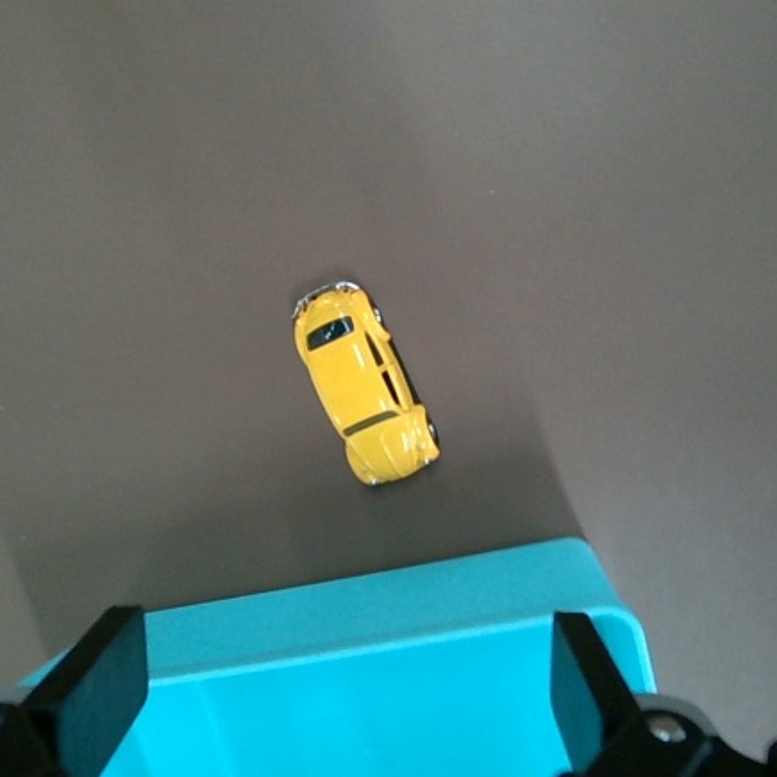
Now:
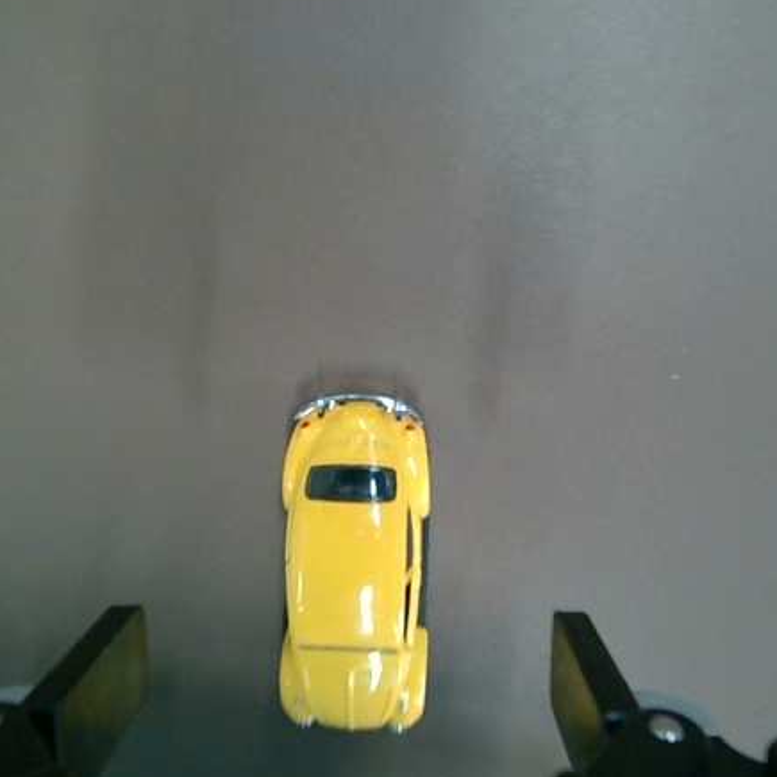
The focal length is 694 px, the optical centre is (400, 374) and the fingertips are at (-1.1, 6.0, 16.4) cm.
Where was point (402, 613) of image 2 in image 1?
[388, 389]
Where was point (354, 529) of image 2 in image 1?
[340, 355]
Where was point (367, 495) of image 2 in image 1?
[338, 334]
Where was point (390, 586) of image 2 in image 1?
[373, 376]
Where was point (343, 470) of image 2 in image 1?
[322, 328]
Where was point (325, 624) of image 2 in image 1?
[349, 411]
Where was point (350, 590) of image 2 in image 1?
[354, 388]
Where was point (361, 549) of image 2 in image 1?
[345, 362]
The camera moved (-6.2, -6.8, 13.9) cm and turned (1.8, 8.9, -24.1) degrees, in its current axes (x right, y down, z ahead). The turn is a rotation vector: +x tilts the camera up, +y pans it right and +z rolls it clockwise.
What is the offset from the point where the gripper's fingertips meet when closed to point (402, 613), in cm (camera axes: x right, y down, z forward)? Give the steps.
Match in image 1: (388, 389)
Lens distortion: small
With the camera's turn undone = (388, 389) rotated by (-1.8, -8.9, 24.1) degrees = (272, 382)
Disparity in y = 382 - 613 = -231 px
Pixels from centre = 382 - 374 = 8 px
Depth = (focal length · move down - pixels from centre · move ahead) / disparity = (694 · (-6.8) - 8 · 13.9) / (-231) = (-4719.2 - 111.2) / (-231) = -4830.4 / (-231) = 20.9 cm
Right of the camera = (x - centre x) · depth / focal length = (402 - 400) · 20.9 / 694 = 0.1 cm
Down from the camera = (y - centre y) · depth / focal length = (613 - 374) · 20.9 / 694 = 7.2 cm
Offset = (right, down, depth) - fingertips = (0.1, 7.2, 20.9) - (-1.1, 6.0, 16.4) = (1.2, 1.2, 4.5) cm
Would the fingertips close on that exact spot? no
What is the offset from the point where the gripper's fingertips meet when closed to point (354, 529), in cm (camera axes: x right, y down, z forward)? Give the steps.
Match in image 1: (340, 355)
Lens distortion: small
With the camera's turn undone = (340, 355) rotated by (-1.8, -8.9, 24.1) degrees = (241, 330)
Disparity in y = 330 - 529 = -199 px
Pixels from centre = 330 - 374 = -44 px
Depth = (focal length · move down - pixels from centre · move ahead) / disparity = (694 · (-6.8) - (-44) · 13.9) / (-199) = (-4719.2 - (-611.6)) / (-199) = -4107.6 / (-199) = 20.6 cm
Right of the camera = (x - centre x) · depth / focal length = (354 - 400) · 20.6 / 694 = -1.4 cm
Down from the camera = (y - centre y) · depth / focal length = (529 - 374) · 20.6 / 694 = 4.6 cm
Offset = (right, down, depth) - fingertips = (-1.4, 4.6, 20.6) - (-1.1, 6.0, 16.4) = (-0.3, -1.4, 4.2) cm
Would the fingertips close on that exact spot? no
